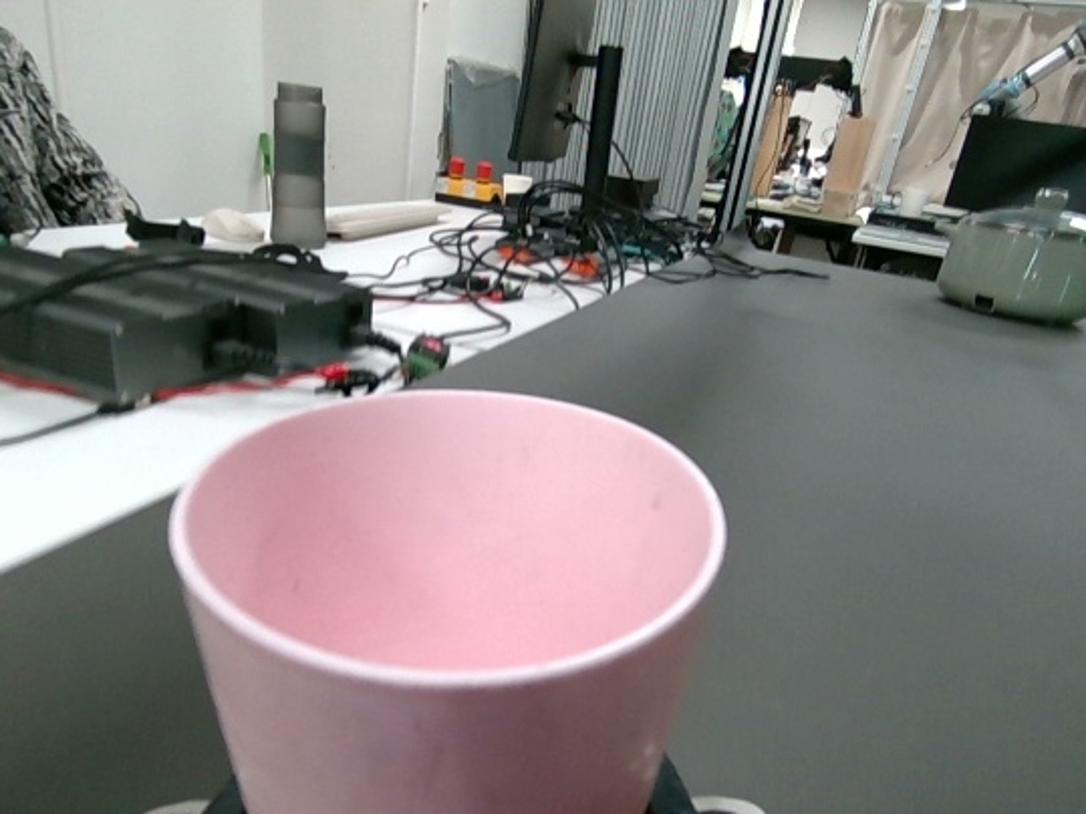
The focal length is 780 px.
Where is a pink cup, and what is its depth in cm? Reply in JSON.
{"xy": [446, 589], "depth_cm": 14.5}
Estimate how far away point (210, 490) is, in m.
0.108
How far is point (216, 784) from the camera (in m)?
0.243
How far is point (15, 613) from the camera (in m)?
0.307
